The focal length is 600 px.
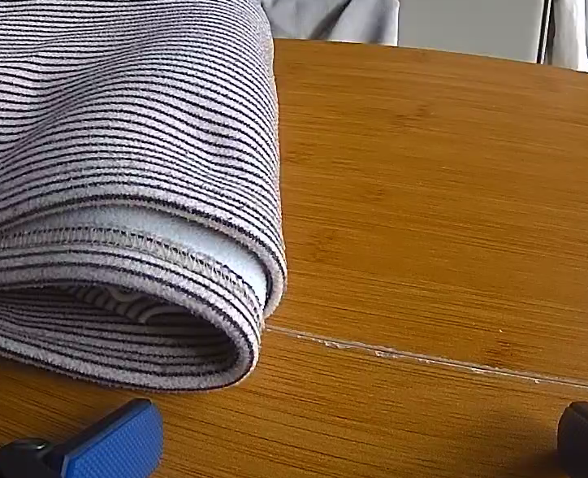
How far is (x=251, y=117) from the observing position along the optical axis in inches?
7.23

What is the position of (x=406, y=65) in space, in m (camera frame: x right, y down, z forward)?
(0.068, -0.108, 0.360)

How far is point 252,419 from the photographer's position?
15.9 cm

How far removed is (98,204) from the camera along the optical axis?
0.156 metres

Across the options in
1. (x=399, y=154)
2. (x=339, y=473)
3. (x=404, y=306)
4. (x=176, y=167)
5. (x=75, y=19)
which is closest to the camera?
(x=339, y=473)

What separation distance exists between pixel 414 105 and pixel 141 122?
179 mm

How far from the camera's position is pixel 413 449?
0.482 ft

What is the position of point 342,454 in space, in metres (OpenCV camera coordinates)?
(0.012, 0.055, 0.148)

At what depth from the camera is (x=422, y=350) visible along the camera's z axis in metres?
0.174

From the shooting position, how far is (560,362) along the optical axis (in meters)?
0.166

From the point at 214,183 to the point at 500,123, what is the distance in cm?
18.4

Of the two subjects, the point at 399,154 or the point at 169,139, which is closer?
the point at 169,139

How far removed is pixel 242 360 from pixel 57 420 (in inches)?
2.07

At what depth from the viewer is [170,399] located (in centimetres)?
15.8

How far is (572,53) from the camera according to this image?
88.7 centimetres

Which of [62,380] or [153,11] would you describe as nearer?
[62,380]

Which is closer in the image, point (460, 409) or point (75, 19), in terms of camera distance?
point (460, 409)

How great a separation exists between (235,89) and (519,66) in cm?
24.2

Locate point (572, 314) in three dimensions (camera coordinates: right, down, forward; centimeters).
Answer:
(9.1, 2.4, 18.2)

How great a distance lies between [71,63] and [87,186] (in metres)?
0.078

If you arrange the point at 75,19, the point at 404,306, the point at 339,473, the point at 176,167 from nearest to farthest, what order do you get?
the point at 339,473, the point at 176,167, the point at 404,306, the point at 75,19

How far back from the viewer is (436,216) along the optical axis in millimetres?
230

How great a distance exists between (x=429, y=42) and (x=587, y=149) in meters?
0.620
